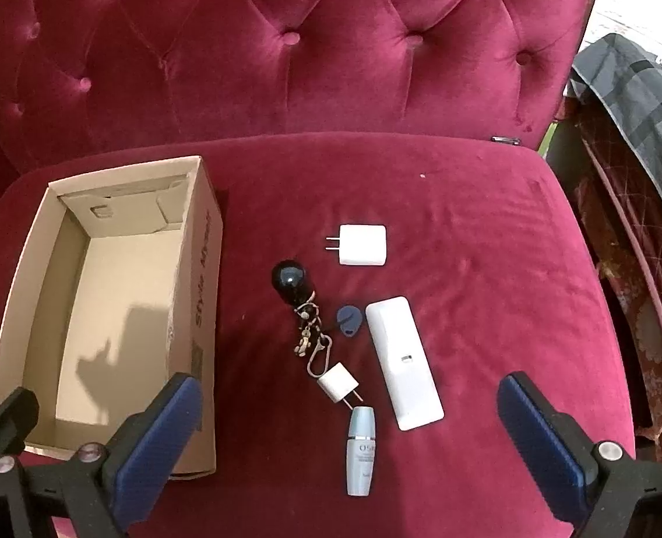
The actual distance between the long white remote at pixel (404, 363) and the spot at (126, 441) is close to twelve inches.
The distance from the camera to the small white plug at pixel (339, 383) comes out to thirteen inches.
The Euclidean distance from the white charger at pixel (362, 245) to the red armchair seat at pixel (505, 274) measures seven inches.
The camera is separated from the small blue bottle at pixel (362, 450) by twelve inches.
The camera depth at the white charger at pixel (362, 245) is fifteen inches.
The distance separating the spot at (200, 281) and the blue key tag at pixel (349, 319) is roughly six inches.
